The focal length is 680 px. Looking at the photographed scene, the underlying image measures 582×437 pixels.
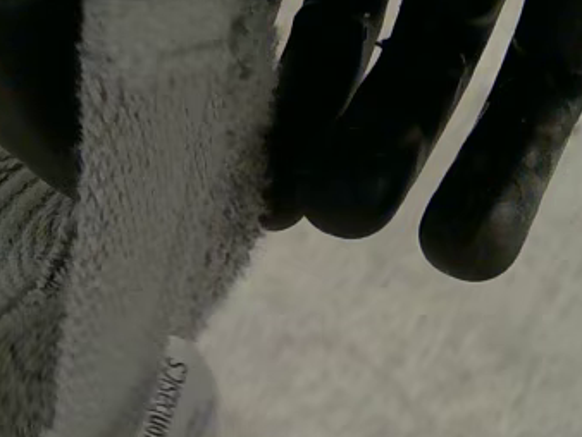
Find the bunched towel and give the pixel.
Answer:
(147,166)

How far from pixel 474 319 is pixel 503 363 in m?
0.052

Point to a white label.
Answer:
[169, 427]

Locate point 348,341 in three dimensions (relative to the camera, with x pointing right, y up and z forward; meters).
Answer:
(0.057, -0.123, 0.669)

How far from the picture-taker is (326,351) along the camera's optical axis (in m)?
0.670

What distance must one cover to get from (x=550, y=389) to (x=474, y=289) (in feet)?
0.395

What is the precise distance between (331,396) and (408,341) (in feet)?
0.309

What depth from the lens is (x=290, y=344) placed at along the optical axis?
0.674m

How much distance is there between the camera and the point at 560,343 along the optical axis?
0.651 meters

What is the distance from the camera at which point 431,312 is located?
2.175 feet

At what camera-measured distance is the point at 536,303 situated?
655 mm

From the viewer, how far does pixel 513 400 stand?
2.139ft

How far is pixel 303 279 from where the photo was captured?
2.217 feet

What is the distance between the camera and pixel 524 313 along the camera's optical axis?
65.5 cm

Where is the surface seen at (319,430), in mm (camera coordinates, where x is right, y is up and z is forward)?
(28, -214, 667)
